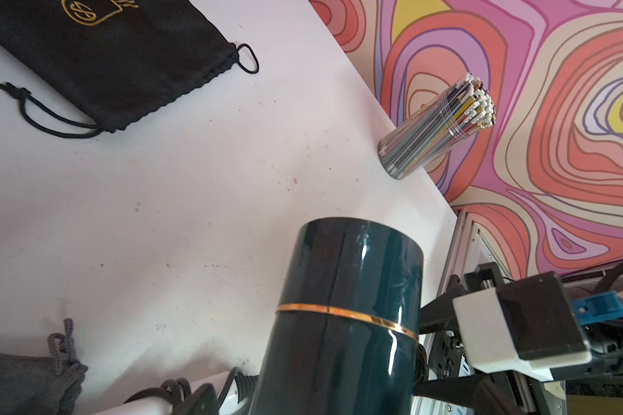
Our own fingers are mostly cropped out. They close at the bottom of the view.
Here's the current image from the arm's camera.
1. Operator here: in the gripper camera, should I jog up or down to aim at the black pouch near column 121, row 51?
Up.
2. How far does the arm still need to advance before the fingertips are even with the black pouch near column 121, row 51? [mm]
269 mm.
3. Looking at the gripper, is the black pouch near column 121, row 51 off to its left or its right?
Left.
